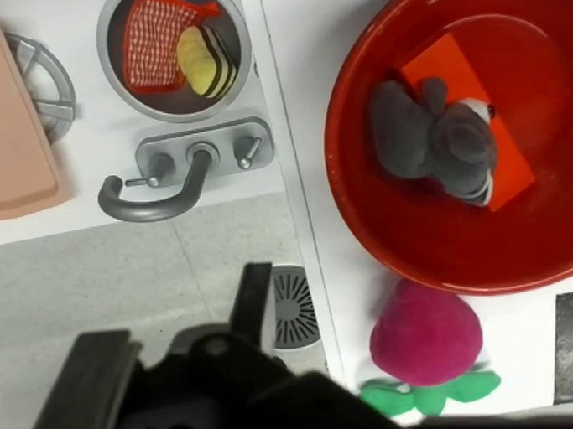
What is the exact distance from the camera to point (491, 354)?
1.205 ft

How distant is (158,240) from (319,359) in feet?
1.511

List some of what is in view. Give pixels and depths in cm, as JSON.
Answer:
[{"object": "round magenta plush toy", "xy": [426, 335], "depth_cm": 32.0}, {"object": "white table", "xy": [57, 2], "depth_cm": 65.8}, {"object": "round grey sink", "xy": [174, 116], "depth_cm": 70.1}, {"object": "flat orange rectangle", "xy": [511, 178], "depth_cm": 30.2}]

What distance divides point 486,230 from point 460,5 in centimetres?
11.1

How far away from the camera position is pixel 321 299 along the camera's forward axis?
0.355m

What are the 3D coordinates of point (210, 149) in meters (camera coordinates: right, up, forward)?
(-0.084, 0.074, 0.705)

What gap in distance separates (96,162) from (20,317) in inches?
32.03

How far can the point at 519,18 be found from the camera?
0.281 meters

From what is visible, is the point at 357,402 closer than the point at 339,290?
Yes

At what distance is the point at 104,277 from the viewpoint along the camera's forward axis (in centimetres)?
134.4

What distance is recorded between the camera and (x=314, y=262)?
34.5 cm

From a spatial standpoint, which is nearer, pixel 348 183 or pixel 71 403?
pixel 71 403

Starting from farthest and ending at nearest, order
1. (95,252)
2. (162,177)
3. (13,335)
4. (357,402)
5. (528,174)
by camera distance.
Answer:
(13,335), (95,252), (162,177), (528,174), (357,402)

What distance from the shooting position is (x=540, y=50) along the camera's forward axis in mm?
289

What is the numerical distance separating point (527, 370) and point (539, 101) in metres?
0.172

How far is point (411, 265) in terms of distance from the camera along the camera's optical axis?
0.943ft

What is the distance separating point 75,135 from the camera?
2.363 ft

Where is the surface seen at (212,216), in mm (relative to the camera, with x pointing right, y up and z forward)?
(-146, -4, 1246)
